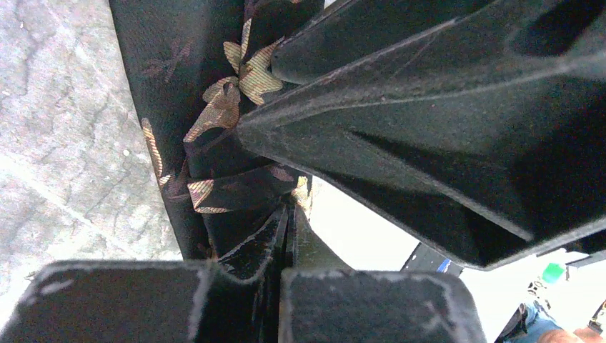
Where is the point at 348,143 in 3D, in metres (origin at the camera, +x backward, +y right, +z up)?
(-0.076, 0.011, 0.007)

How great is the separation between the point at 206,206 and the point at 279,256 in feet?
0.133

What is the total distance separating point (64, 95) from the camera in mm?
88

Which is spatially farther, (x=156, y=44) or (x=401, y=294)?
(x=156, y=44)

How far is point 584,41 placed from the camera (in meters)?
0.034

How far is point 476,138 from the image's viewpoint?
0.206 feet

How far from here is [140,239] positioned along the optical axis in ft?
0.386

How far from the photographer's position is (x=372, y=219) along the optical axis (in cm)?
20.1

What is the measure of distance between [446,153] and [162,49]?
0.086 meters

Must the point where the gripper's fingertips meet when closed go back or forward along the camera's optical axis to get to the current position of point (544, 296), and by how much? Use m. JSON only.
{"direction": "forward", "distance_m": 0.497}

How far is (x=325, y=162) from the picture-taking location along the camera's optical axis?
0.282 ft

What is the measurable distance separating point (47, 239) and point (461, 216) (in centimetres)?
12.8

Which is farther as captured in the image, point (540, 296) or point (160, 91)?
point (540, 296)

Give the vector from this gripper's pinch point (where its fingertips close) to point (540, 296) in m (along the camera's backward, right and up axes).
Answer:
(-0.459, 0.482, -0.228)

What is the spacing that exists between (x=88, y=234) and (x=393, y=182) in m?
0.103

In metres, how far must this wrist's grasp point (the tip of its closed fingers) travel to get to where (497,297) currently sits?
0.489

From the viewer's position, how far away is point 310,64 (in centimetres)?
10.6

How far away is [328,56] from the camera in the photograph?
10.2 cm

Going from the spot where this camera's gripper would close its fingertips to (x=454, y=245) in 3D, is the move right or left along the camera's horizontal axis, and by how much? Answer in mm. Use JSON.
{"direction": "right", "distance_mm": 47}

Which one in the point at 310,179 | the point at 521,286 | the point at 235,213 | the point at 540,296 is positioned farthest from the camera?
the point at 540,296

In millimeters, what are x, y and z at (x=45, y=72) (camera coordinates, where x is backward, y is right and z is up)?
(-83, -70, 28)

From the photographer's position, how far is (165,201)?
0.368ft

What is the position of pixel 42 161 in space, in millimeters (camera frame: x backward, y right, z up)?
(-91, -77, 4)

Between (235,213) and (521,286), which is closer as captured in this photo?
(235,213)

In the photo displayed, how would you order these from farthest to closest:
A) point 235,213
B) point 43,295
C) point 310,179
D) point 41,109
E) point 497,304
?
point 497,304
point 310,179
point 235,213
point 41,109
point 43,295

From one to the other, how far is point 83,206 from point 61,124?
28 millimetres
